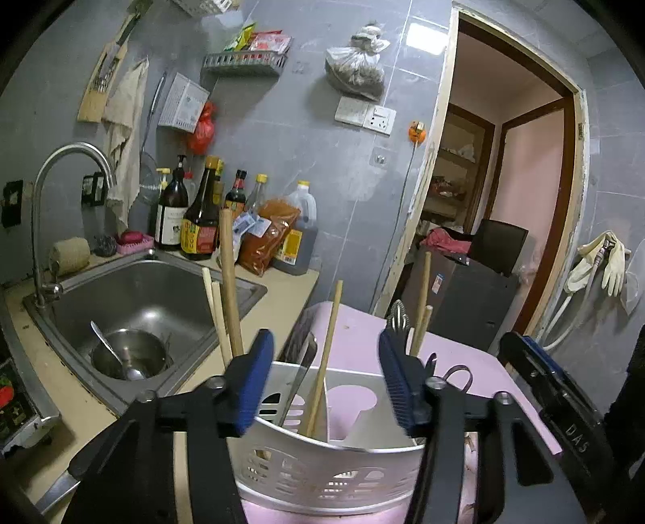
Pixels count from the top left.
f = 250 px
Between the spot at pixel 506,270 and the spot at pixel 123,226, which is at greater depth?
spot at pixel 506,270

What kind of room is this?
A home kitchen with grey tiled walls

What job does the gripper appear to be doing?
It seems to be handling or sorting utensils at the white basket.

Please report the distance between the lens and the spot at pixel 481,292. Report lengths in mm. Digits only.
1084

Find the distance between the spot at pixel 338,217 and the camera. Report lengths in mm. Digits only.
711

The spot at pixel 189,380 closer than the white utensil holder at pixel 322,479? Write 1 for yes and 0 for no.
0

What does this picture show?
A kitchen with a sink, bottles along the counter, and a white plastic basket of utensils in front of a gripper's two black and blue fingers, with an open doorway behind.

